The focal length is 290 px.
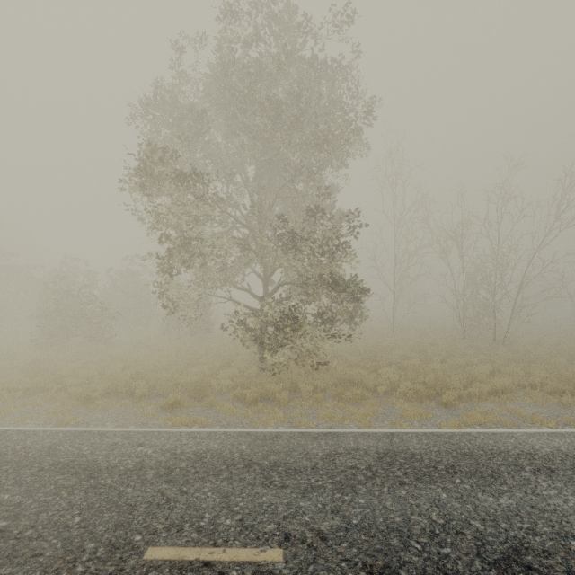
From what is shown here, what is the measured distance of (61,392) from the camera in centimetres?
1077

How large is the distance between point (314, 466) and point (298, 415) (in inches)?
114

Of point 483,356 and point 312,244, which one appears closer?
point 312,244

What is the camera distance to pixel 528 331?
23750 mm

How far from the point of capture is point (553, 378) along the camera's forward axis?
11.1 meters

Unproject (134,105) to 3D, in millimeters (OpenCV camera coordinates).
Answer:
(-6673, -7925, 12523)

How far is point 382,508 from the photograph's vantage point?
4449 mm

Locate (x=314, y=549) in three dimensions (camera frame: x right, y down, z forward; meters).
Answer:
(0.36, 3.41, 3.74)

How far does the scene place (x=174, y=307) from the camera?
11.6m

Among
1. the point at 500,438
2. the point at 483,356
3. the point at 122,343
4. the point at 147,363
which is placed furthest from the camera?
the point at 122,343

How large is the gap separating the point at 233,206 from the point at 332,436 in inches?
399

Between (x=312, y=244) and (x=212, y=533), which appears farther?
(x=312, y=244)

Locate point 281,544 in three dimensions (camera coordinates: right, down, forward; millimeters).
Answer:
(-77, 3415, 3814)

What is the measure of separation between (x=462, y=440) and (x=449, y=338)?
1758cm

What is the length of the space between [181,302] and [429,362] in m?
17.7

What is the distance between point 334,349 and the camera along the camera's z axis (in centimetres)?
1795

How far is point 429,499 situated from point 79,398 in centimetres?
1054

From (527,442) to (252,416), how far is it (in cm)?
677

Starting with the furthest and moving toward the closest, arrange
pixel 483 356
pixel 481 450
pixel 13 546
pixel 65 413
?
pixel 483 356, pixel 65 413, pixel 481 450, pixel 13 546

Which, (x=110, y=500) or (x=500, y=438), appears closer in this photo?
(x=110, y=500)

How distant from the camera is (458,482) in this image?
509cm

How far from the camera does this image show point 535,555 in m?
3.63

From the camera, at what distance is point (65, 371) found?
1212 centimetres
